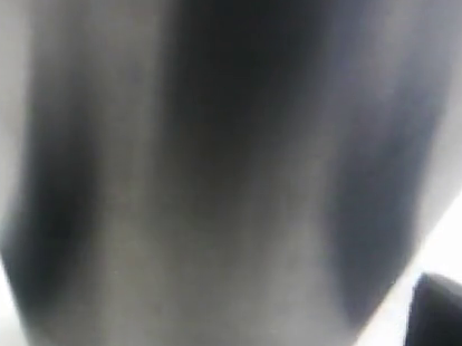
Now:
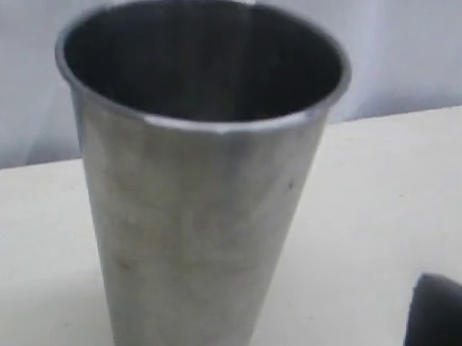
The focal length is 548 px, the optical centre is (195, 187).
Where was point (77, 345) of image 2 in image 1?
out of view
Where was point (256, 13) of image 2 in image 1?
out of view
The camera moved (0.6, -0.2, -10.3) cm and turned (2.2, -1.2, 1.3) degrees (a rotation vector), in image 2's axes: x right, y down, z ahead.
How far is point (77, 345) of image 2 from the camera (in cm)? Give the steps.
Match in image 1: out of view, so can't triangulate
Depth by eye ≈ 25.6 cm
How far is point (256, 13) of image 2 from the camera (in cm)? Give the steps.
Match in image 1: out of view, so can't triangulate
Depth by eye ≈ 19.8 cm
